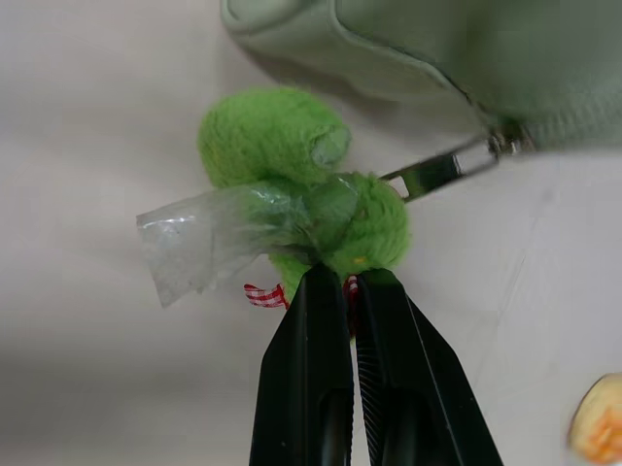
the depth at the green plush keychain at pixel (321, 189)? approximately 0.09 m
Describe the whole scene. A black two-fingered gripper reaches in from the bottom towards a bright green fuzzy object with a bit of red and white checked ribbon and a piece of clear plastic on it. A pale green zippered bag is at the top right, with its metal zipper pull next to the fuzzy object. Everything is on a whitish surface, and a small pale yellow and orange item is partly visible at the lower right edge.
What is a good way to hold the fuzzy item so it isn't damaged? Grip it gently, without crushing it.
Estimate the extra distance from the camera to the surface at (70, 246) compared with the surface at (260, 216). approximately 0.03 m
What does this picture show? It shows a black gripper at a fuzzy green plush item beside a pale green zippered bag on a light surface.
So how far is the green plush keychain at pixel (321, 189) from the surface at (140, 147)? approximately 0.07 m
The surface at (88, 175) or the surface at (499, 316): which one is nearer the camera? the surface at (88, 175)
